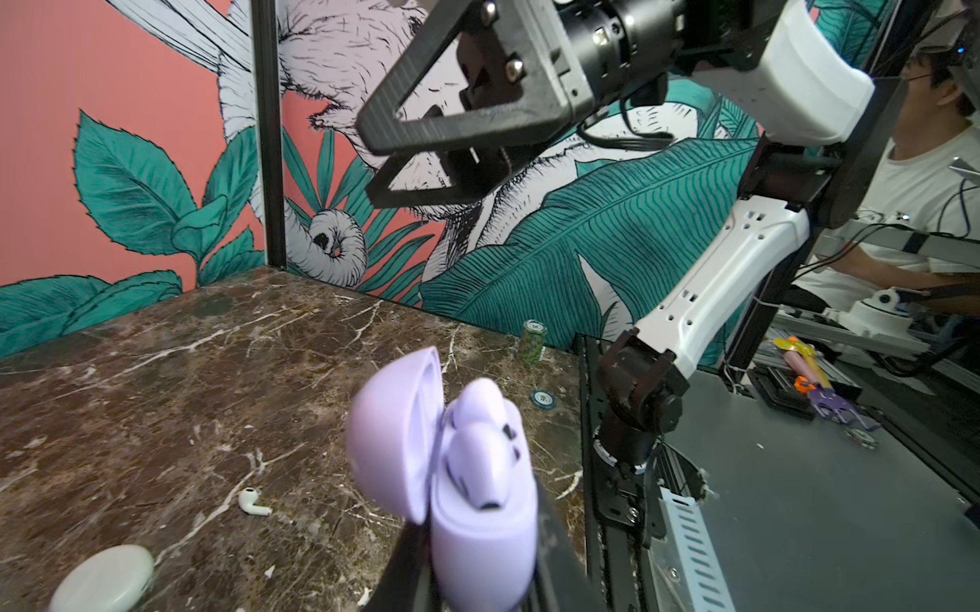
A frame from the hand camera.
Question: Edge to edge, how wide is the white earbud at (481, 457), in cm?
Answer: ~1.4 centimeters

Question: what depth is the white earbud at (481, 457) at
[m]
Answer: ~0.065 meters

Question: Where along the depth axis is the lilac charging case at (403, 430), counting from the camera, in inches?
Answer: ~2.6 inches

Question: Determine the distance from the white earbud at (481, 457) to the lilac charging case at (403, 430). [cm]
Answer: ~1.6 centimeters

